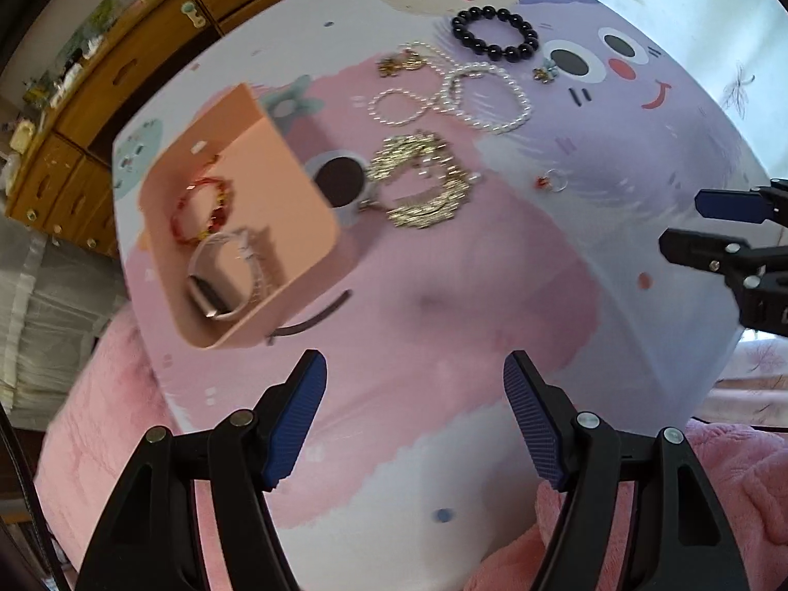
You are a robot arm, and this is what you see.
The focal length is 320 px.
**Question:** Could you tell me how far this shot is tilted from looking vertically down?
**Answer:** approximately 11 deg

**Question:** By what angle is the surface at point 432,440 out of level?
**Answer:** approximately 0 deg

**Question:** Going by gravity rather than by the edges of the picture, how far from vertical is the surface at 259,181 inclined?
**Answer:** approximately 89 deg

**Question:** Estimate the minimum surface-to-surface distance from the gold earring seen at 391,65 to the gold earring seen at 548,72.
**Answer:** approximately 10 cm

